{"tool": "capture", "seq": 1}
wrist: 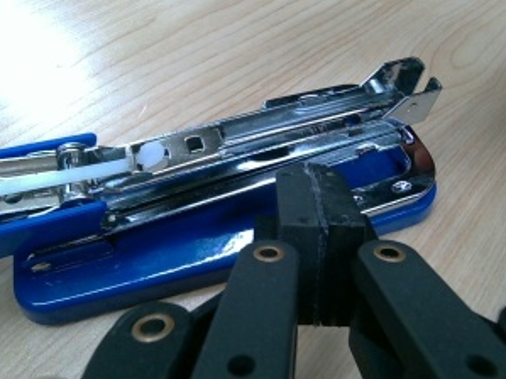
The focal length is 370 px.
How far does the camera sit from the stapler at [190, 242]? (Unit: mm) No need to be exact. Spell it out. one hundred eight millimetres
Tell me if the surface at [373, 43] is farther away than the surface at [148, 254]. yes
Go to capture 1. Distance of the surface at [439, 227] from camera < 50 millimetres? no
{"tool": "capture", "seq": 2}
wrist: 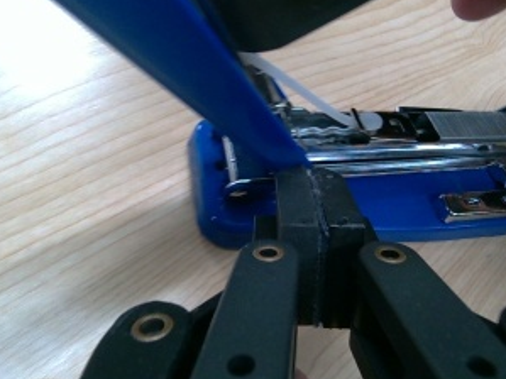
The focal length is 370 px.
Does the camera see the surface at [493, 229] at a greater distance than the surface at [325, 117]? yes
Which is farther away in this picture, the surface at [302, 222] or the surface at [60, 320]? the surface at [60, 320]
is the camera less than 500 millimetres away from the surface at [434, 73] yes
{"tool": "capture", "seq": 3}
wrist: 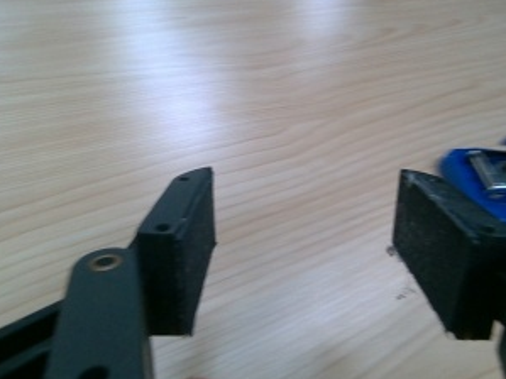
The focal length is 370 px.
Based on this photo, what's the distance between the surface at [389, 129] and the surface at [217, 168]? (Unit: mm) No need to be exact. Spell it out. one hundred five millimetres
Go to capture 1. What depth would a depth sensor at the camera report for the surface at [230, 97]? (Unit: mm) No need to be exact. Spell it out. one hundred fifty-nine millimetres
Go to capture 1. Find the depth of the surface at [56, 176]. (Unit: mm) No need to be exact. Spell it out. ninety-four millimetres
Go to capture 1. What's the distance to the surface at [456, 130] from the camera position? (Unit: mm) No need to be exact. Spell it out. one hundred fifty millimetres
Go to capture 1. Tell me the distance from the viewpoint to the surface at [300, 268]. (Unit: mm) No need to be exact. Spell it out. seventy-eight millimetres
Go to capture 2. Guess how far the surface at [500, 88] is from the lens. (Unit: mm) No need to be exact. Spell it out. two hundred thirteen millimetres
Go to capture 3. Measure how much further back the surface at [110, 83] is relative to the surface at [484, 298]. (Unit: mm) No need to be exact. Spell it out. one hundred forty-nine millimetres
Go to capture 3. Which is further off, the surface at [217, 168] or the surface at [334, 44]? the surface at [334, 44]
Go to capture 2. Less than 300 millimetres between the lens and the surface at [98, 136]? yes
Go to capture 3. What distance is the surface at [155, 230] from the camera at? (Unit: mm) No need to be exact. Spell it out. seventy-two millimetres
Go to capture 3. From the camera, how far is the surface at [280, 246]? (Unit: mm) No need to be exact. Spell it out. one hundred forty-eight millimetres
